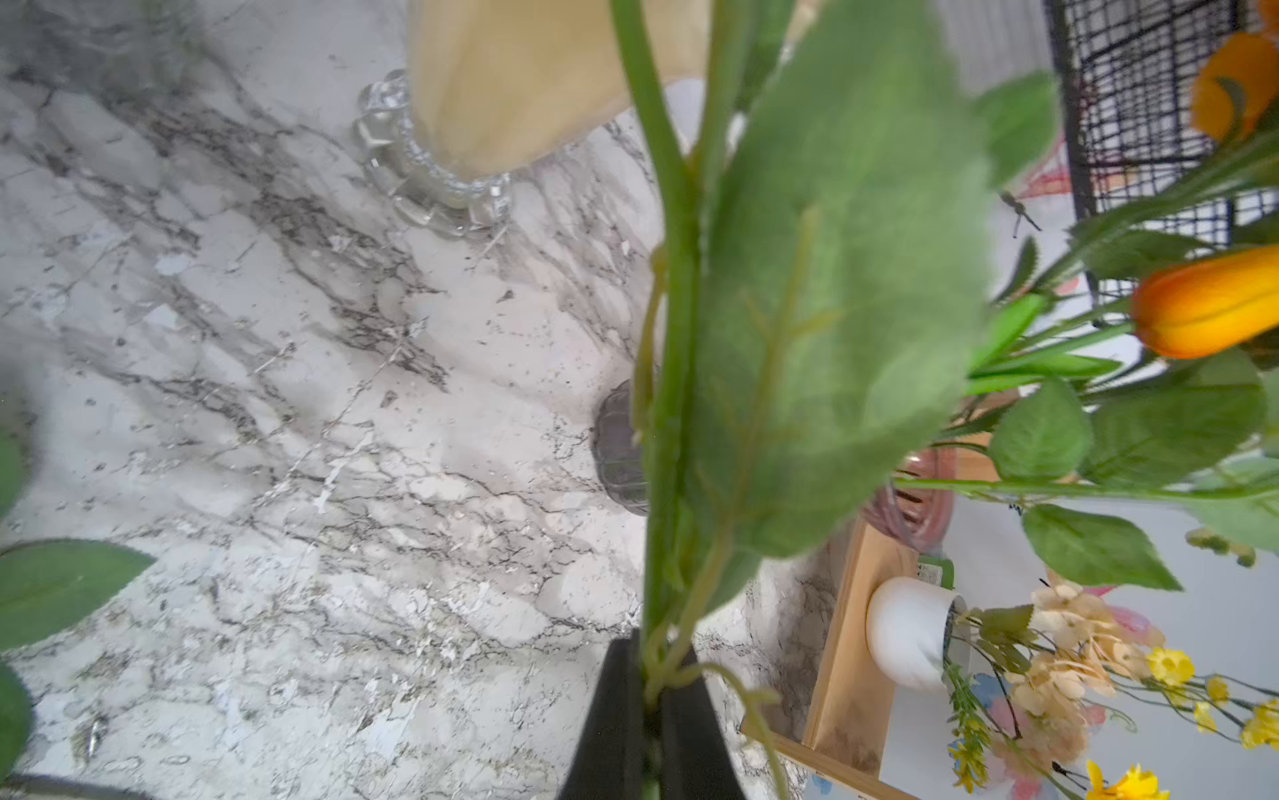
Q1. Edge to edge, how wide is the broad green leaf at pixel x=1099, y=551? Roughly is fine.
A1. 28 mm

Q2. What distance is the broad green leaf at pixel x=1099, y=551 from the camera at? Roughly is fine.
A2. 184 mm

